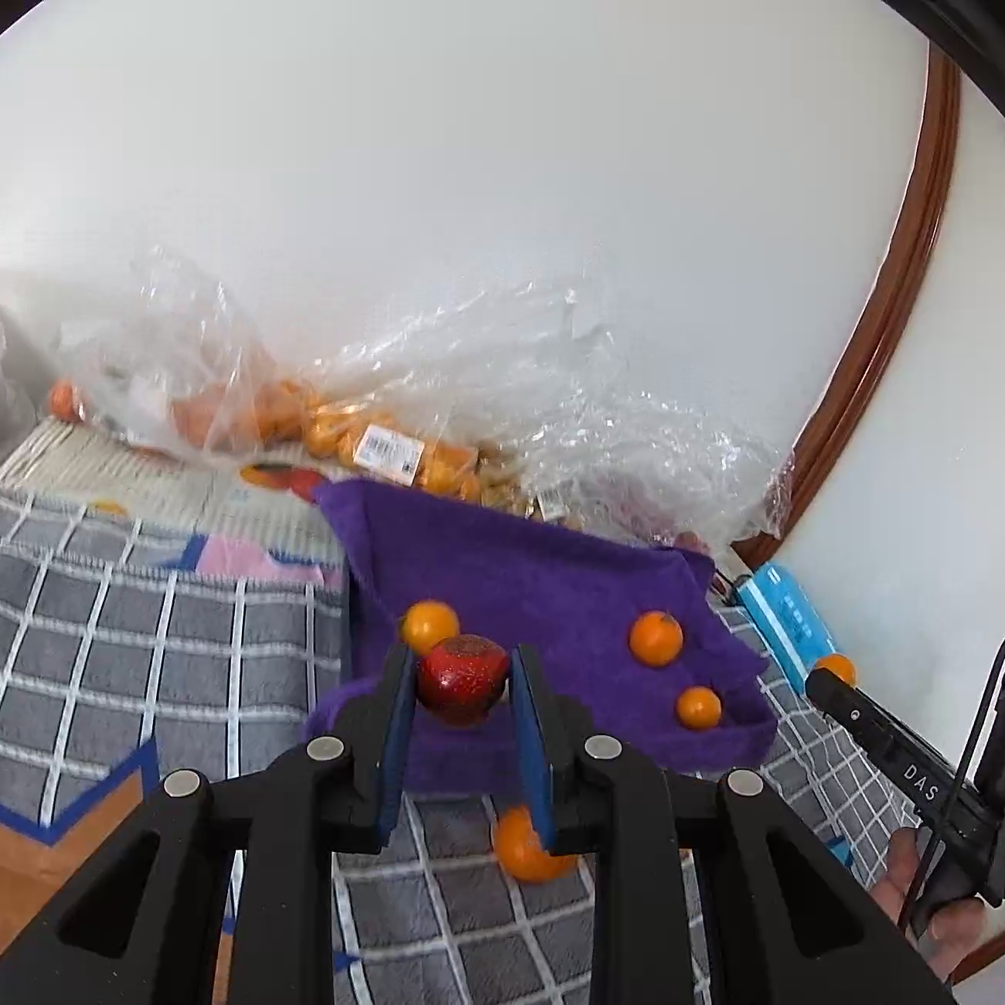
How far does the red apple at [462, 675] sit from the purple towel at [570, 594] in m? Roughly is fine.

0.29 meters

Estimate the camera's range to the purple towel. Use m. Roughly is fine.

0.38 meters

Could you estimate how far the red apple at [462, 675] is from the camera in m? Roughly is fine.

0.11 meters

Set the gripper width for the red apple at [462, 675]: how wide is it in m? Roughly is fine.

0.02 meters

